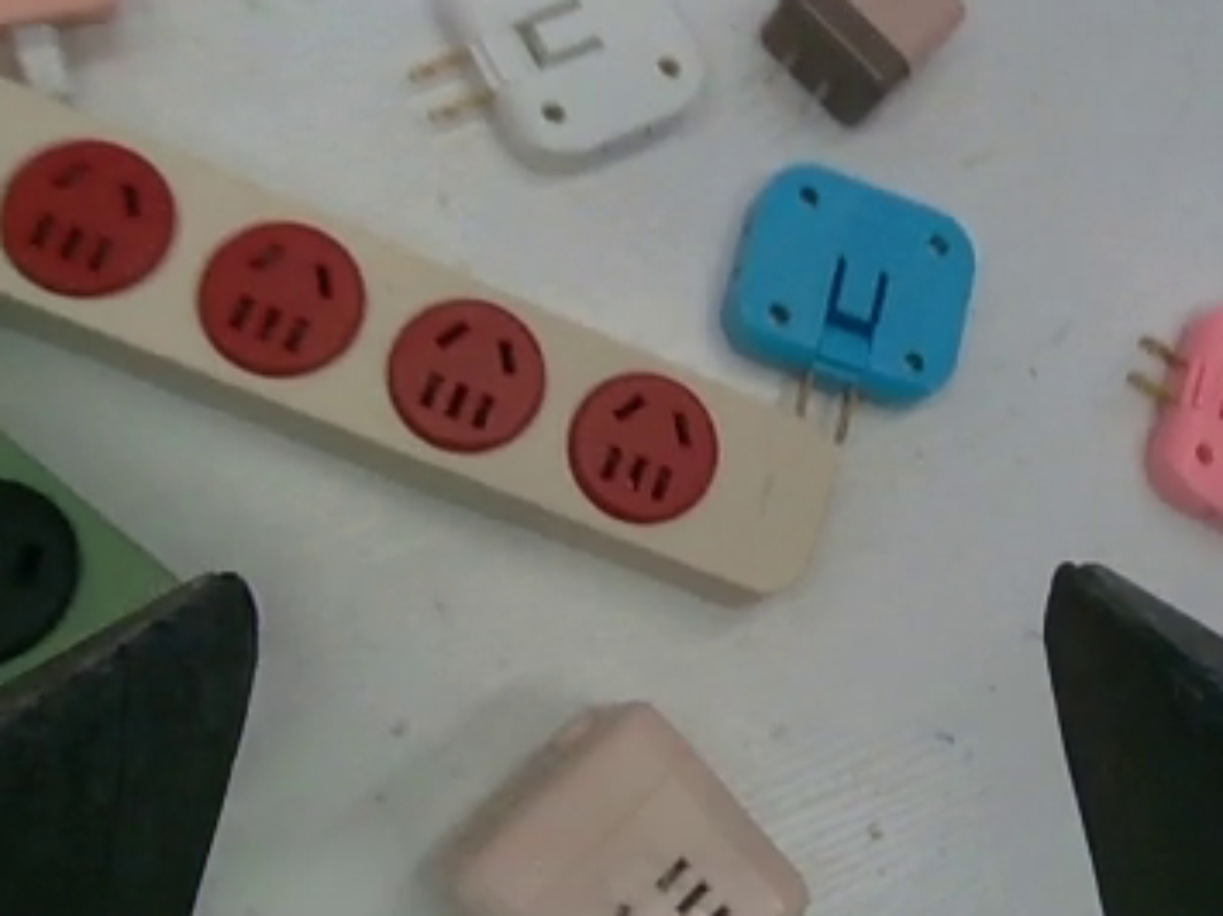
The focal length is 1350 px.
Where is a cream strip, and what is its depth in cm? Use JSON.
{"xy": [297, 315], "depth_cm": 29.9}
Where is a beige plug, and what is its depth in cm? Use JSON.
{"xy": [628, 903], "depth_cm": 26.8}
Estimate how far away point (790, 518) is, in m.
0.326
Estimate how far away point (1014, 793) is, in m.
0.356
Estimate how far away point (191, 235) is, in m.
0.299
